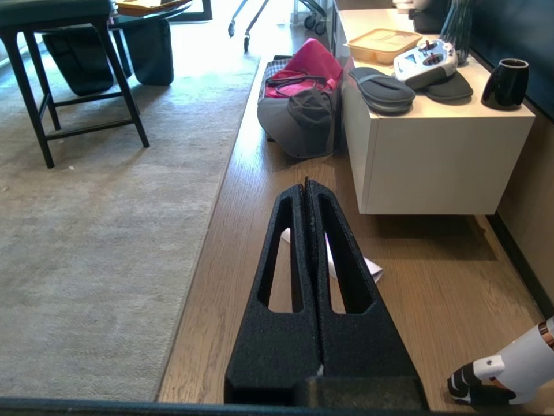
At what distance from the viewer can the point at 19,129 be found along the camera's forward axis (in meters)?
1.79

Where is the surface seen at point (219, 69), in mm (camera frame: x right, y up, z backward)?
(-373, 881, -2358)

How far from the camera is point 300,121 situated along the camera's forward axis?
4.619ft

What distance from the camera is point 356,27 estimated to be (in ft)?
4.97

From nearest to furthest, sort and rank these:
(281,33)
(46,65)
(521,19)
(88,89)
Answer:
(521,19)
(88,89)
(46,65)
(281,33)

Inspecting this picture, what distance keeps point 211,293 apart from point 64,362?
1.216 ft

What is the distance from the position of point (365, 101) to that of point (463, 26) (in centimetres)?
46.3

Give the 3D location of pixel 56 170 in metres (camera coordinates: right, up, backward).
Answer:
(-0.903, 0.155, -1.503)

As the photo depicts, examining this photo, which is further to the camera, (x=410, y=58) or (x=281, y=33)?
(x=281, y=33)

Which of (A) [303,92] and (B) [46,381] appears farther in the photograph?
(A) [303,92]

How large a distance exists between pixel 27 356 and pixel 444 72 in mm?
1240

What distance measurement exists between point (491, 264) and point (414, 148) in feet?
1.37

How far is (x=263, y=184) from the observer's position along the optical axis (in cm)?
138.0

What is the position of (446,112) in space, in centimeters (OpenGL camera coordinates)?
(40.9, 23.0, -90.2)

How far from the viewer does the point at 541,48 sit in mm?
918

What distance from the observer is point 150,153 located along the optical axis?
5.175 feet

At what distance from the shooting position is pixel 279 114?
141.8 centimetres

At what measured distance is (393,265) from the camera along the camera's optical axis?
3.461 feet

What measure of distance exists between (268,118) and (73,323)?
92.7cm

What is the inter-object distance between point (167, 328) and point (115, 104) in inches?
58.90

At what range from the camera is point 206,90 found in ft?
6.88

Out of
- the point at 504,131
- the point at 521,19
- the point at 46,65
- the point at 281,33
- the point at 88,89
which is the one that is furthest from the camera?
the point at 281,33

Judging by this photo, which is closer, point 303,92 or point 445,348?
point 445,348
